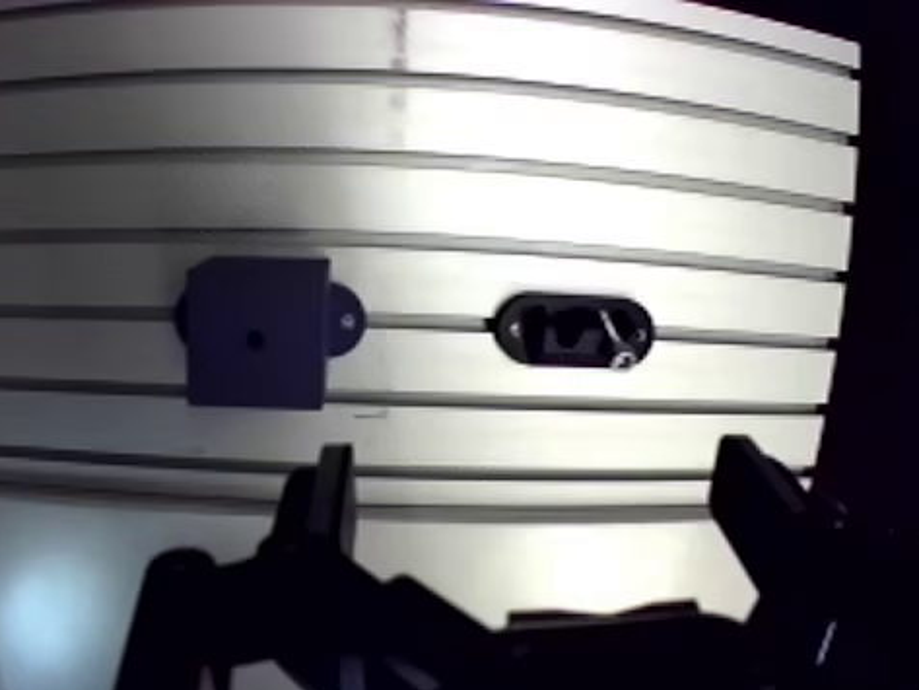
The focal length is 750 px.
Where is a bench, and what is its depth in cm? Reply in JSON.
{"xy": [74, 183], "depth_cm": 42.9}
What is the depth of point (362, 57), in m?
0.42
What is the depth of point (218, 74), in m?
0.42
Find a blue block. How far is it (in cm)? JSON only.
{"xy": [220, 366], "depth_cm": 39.3}
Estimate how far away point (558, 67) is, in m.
0.43
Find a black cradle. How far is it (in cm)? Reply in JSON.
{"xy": [544, 327], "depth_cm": 44.7}
